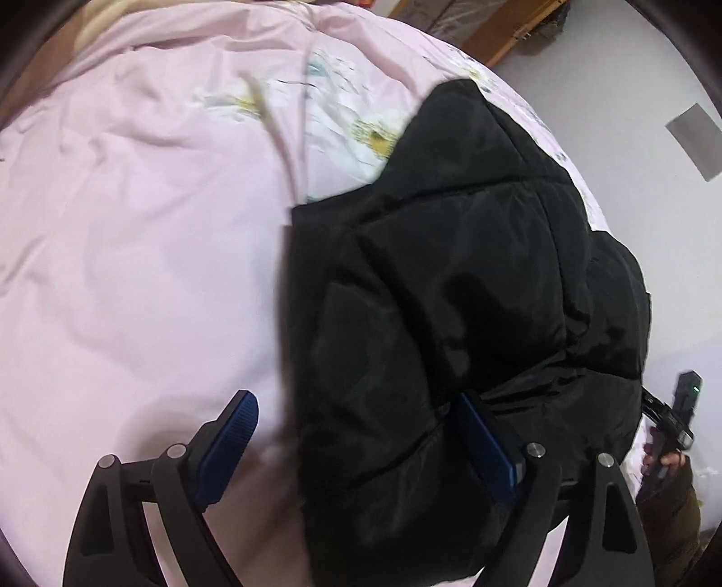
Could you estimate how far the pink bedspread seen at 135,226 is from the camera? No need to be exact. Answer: 5 inches
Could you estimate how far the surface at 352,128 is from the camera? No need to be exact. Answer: 8 inches
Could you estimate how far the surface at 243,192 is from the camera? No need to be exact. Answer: 6 inches
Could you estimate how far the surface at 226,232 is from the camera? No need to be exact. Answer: 6 inches
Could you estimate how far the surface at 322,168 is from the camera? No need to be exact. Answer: 7 inches
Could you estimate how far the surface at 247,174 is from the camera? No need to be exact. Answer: 6 inches
